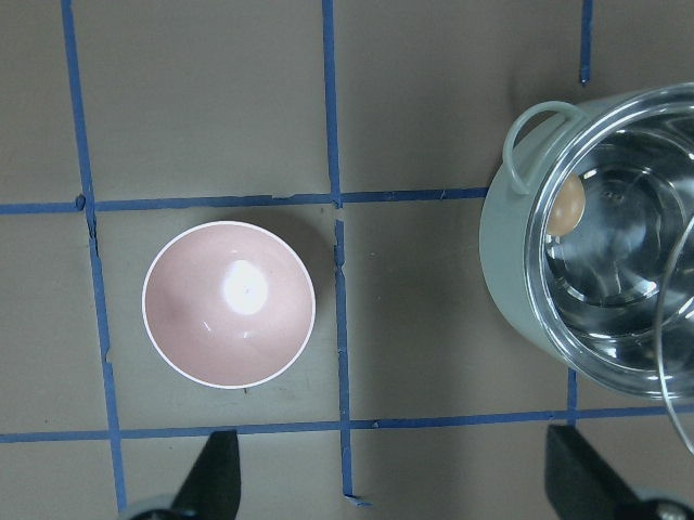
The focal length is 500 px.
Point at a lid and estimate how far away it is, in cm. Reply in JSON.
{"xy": [673, 325], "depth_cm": 45.9}
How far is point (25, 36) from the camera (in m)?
0.452
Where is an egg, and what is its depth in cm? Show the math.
Position in the image: (569, 203)
Edge pixels: (558, 235), (579, 178)
Apparent size = √((579 − 558)² + (235 − 178)²) = 61 px
Actual size ≈ 5.2 cm
Depth = focal length × actual size ÷ apparent size = 500 × 5.2 ÷ 61 = 42.6 cm
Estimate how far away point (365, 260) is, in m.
0.495
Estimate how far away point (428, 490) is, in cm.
53.5
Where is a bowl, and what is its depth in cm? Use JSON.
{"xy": [230, 297], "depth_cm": 48.8}
